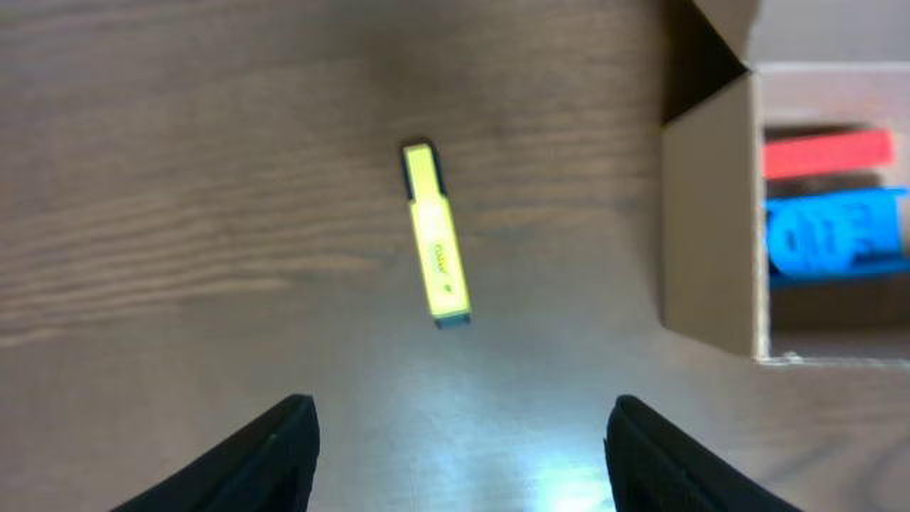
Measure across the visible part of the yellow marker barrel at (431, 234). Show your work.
True size ≈ 2.5 cm
Edge pixels: (415, 237), (454, 230)
Size in the image = √((454 − 415)² + (237 − 230)²) = 40 px
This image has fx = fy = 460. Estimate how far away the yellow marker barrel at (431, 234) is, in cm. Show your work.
Depth = focal length × true size / size in the image = 460 × 2.5 / 40 = 28.8 cm
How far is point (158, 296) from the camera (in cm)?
31.0
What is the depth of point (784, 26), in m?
0.24
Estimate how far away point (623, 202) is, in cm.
31.0
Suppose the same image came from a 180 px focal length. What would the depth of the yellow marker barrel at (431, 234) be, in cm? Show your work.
Depth = focal length × true size / size in the image = 180 × 2.5 / 40 = 11.2 cm
